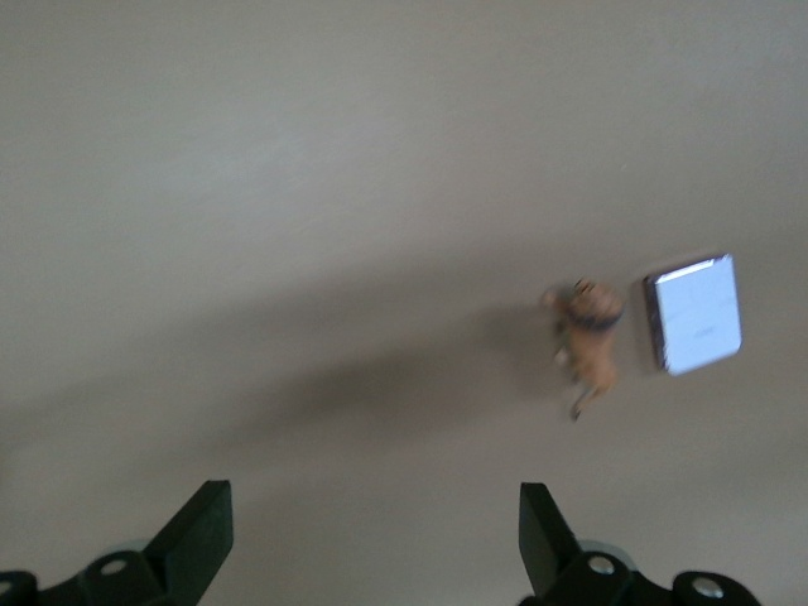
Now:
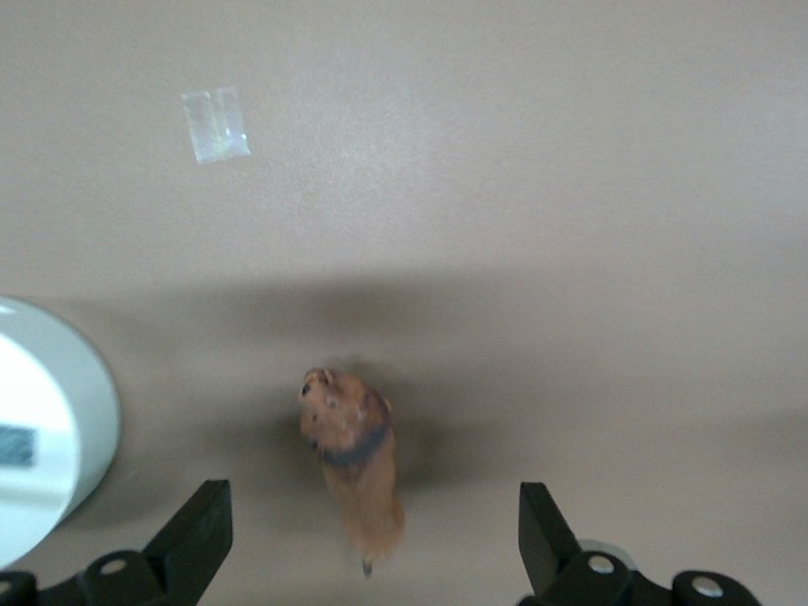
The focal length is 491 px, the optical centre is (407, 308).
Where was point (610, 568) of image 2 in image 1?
on the gripper
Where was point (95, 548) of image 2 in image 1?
out of view
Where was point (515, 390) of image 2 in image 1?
[239, 355]
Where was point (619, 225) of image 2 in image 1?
[280, 227]
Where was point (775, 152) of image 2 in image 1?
[382, 155]
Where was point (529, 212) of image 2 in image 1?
[211, 232]
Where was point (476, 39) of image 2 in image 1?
[137, 123]
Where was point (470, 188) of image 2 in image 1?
[163, 224]
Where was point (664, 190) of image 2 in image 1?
[307, 197]
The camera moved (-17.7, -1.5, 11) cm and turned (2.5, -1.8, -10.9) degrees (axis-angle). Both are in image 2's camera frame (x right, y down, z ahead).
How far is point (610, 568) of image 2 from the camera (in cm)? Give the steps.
Same point in image 1: it moves with the camera, so can't triangulate
Depth by eye ≈ 10.1 cm
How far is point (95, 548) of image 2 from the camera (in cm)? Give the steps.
Same point in image 1: out of view, so can't triangulate
Depth by eye ≈ 24.8 cm
